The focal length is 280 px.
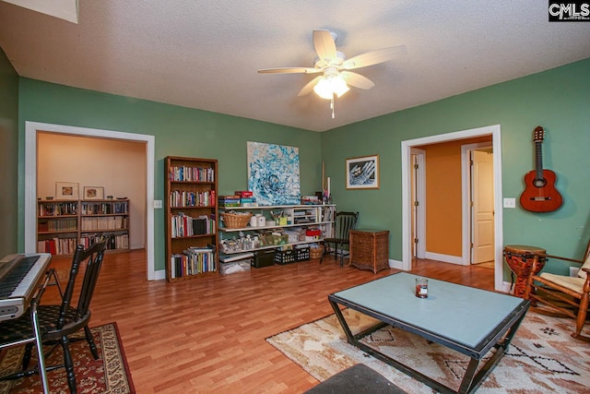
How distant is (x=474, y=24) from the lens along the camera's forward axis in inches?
86.9

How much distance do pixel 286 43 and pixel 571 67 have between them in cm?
298

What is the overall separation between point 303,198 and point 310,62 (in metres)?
2.88

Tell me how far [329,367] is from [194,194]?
3059mm

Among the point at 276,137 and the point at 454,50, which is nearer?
the point at 454,50

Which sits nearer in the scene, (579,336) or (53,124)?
(579,336)

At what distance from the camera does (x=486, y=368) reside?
5.77 feet

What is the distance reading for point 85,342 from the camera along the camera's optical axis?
2.18 meters

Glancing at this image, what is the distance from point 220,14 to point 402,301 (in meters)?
2.52

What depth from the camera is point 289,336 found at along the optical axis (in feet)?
7.43

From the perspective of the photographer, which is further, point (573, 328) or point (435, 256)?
point (435, 256)

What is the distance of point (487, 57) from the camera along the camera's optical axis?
8.96 ft

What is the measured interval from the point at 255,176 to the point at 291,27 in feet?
9.46

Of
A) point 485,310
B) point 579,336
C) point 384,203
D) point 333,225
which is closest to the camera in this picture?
point 485,310

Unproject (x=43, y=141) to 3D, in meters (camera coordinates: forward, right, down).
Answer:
(5.44, -4.95, -1.09)

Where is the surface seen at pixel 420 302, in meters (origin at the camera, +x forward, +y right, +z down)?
(2.01, 0.91, 0.76)

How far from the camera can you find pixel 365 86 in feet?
8.77

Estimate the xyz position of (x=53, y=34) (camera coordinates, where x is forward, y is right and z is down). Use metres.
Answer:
(2.30, -2.01, -1.35)

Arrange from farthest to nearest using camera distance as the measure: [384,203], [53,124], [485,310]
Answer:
[384,203]
[53,124]
[485,310]

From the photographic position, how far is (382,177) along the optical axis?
15.4 ft

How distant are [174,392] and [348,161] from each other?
4.41 meters

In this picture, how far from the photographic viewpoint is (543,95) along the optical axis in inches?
120

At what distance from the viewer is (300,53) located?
8.57 feet
